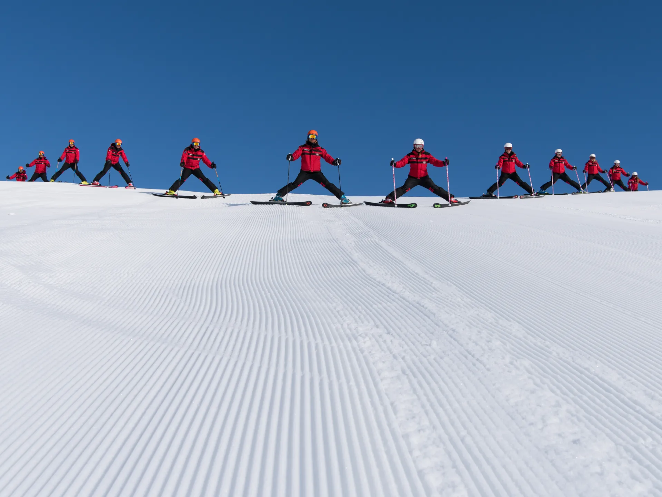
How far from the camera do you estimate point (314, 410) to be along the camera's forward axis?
6.16ft

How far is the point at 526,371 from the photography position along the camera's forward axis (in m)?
2.22

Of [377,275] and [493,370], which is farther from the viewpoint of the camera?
[377,275]

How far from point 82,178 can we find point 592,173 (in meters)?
22.4

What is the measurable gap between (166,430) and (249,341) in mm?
931

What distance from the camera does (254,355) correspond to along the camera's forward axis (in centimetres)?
244

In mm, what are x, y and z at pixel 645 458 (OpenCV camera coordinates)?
(1114, 746, 1604)

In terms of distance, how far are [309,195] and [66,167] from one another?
11612 mm

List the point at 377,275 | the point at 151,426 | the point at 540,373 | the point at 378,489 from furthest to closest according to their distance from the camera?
the point at 377,275, the point at 540,373, the point at 151,426, the point at 378,489

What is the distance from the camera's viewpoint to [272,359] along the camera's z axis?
238 centimetres

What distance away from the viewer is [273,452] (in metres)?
1.61

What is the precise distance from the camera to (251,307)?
3362 millimetres

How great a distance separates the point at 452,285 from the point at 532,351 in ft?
4.53

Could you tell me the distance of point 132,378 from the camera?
2148 mm

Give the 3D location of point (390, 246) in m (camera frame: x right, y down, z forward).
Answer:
(0.73, -0.02, 5.49)

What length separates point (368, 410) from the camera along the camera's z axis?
6.10 ft

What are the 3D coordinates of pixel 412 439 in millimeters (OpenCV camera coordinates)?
(305, 716, 1680)

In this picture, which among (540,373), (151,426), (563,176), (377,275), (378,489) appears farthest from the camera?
(563,176)

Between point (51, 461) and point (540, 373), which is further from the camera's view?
point (540, 373)

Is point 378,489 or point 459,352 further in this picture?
point 459,352

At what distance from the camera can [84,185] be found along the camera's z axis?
684 inches

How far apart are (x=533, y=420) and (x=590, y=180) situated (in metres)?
20.7

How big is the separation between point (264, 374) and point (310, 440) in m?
0.58
